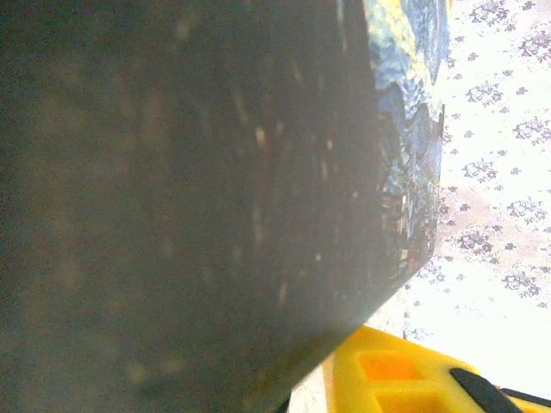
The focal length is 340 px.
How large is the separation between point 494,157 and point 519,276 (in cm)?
17.8

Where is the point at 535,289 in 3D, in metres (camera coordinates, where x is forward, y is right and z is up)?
(0.484, 0.379, -0.120)

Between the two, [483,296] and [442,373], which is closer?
[442,373]

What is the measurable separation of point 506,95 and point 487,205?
0.159 meters

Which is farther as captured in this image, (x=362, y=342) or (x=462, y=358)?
(x=462, y=358)

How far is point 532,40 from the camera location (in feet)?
1.500

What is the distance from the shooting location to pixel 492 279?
0.508 meters

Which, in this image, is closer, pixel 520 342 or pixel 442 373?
pixel 442 373

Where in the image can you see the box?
(405, 129)

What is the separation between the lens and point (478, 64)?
489mm

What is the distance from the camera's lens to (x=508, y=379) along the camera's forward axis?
1.667 ft

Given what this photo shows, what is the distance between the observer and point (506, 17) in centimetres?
46.8

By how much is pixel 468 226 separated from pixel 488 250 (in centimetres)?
4.5

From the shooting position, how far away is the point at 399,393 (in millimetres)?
58

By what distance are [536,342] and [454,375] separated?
0.582m

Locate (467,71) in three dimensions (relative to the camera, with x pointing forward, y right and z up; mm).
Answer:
(498, 288, 201)

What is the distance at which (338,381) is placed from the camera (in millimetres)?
64

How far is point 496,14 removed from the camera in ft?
1.552
